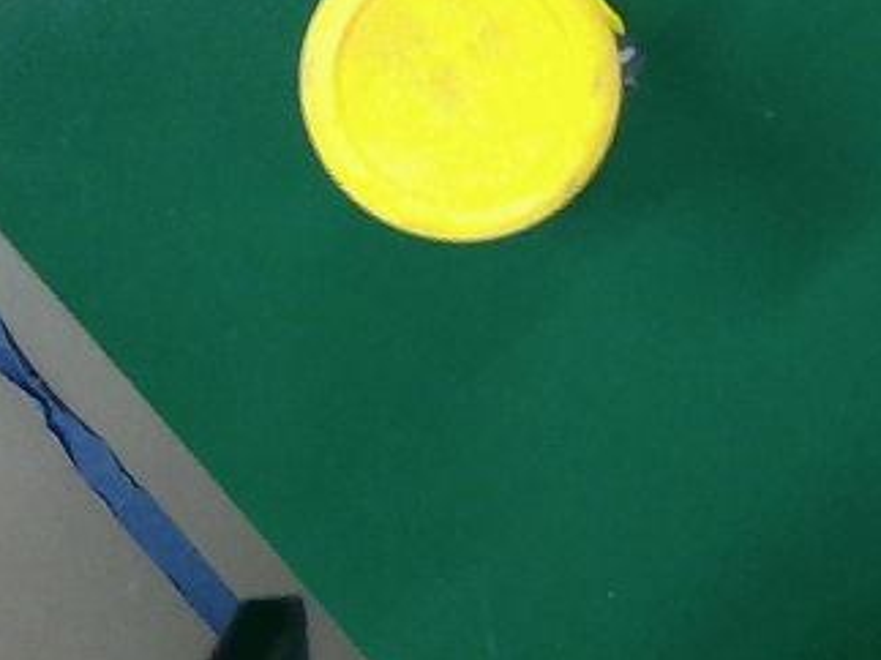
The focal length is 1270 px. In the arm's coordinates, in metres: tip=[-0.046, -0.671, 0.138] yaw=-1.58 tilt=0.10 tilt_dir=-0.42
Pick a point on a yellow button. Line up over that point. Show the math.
Yellow button: pixel (462, 69)
Going straight down, the gripper lands at: (643, 478)
Offset right in the image ≈ -0.028 m
Offset up in the image ≈ 0.071 m
Image right, in the arm's axes = (cos(yaw), sin(yaw)) = (cos(-1.58), sin(-1.58)) = (-0.009, -1.000)
Image up, in the arm's axes = (-sin(yaw), cos(yaw)) = (1.000, -0.009)
Move = offset right · image right + offset up · image up = -0.028 · (-0.009, -1.000) + 0.071 · (1.000, -0.009) = (0.071, 0.027) m
Goal = tip + move = (-0.046, -0.671) + (0.071, 0.027) = (0.025, -0.644) m
Distance to move = √(0.071² + 0.027²) = 0.076 m
Already lined up (within 0.02 m)? 0.076 ≥ 0.02, so no
